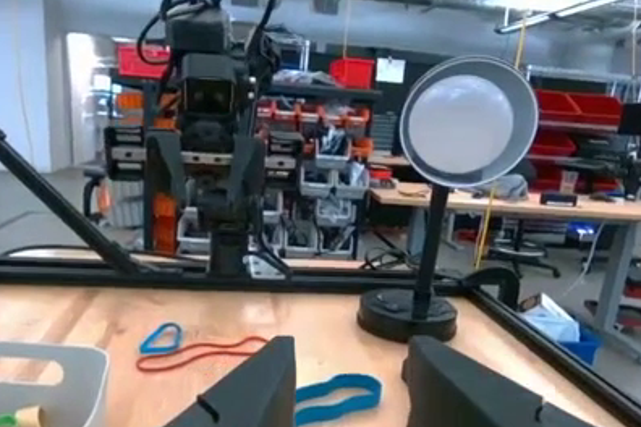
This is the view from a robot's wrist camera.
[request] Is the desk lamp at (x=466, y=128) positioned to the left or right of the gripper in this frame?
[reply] Should be right.
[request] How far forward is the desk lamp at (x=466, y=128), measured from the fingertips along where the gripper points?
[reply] Around 40.8 centimeters forward.
